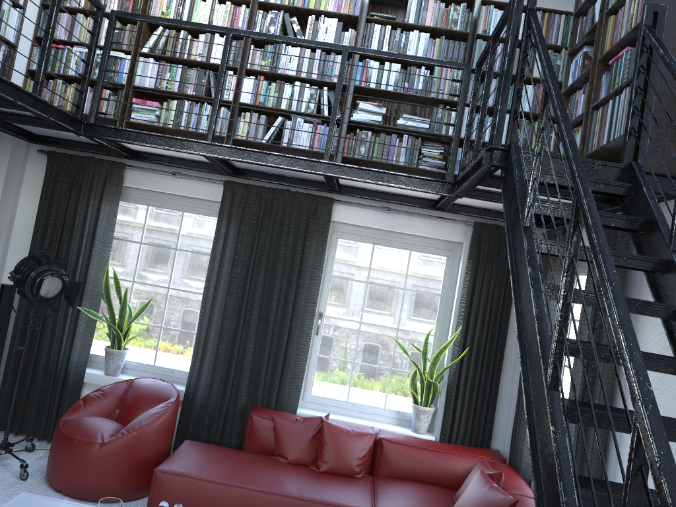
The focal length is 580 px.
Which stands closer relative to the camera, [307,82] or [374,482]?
[374,482]

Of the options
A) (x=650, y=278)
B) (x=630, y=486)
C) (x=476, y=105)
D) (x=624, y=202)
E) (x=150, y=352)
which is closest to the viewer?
(x=630, y=486)

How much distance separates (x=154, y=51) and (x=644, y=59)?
365 centimetres

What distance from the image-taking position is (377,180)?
400 centimetres

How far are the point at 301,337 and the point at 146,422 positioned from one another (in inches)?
52.1

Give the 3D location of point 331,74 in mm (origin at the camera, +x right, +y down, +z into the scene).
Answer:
(-51, -1261, 4757)

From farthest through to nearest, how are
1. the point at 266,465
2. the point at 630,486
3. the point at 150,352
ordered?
the point at 150,352, the point at 266,465, the point at 630,486

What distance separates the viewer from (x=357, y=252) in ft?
16.5

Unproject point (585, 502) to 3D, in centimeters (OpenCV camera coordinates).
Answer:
(64, 71, 152)

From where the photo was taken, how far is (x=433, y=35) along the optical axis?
15.9 feet

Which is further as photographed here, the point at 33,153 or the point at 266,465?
the point at 33,153

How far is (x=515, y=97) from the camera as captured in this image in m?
2.85

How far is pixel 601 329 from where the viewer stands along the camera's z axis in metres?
3.19

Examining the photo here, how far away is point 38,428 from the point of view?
483cm

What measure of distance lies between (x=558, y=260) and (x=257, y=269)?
7.67 feet

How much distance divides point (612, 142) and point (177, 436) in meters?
3.88

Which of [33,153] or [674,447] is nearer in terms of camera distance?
[674,447]

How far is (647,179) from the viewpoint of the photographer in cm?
261

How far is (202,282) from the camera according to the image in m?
5.08

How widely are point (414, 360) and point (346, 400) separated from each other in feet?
2.21

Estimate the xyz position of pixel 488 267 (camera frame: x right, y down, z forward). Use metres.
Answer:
(1.22, 0.30, 4.73)

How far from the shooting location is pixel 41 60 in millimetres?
3542

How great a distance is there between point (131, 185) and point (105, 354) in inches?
56.8
